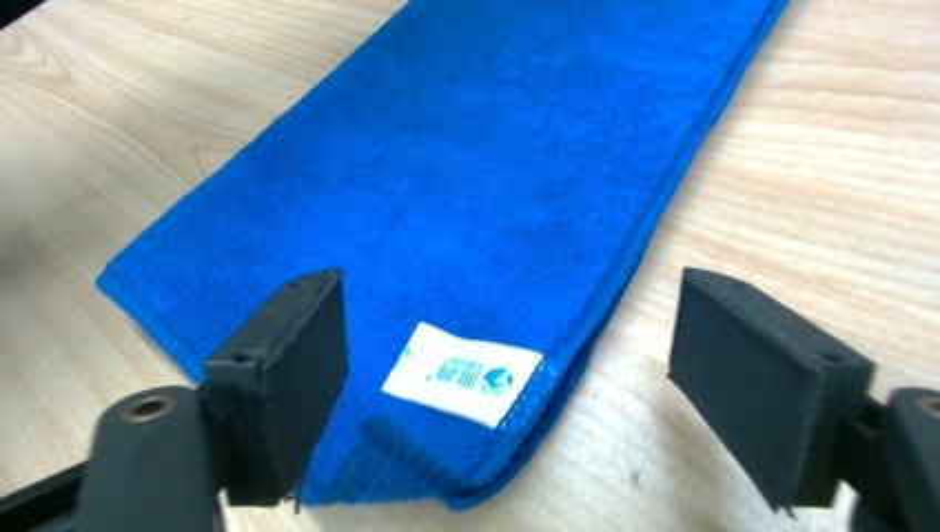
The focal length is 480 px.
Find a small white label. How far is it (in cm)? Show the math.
Pixel: (462, 375)
Opposite edges: (402, 353), (520, 392)
Span in pixels = sqrt((520 - 402)^2 + (392 - 353)^2) = 124 px
Real span ≈ 3.4 cm
Depth = focal length * real span / span in pixels = 480 * 3.4 / 124 = 13.2 cm
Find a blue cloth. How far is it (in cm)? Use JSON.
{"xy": [464, 174], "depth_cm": 16.4}
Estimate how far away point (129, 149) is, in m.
0.228
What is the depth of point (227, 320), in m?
0.144
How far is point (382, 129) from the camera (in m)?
0.185
